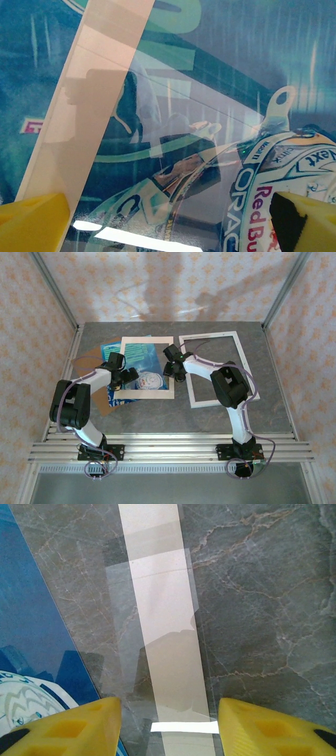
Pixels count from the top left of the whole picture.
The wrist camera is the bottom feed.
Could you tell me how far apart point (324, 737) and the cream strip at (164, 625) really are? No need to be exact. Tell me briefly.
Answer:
My estimate is 7 centimeters.
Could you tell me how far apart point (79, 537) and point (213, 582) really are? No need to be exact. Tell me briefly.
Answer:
My estimate is 7 centimeters.
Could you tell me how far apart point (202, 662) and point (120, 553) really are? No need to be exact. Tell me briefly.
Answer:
My estimate is 6 centimeters.
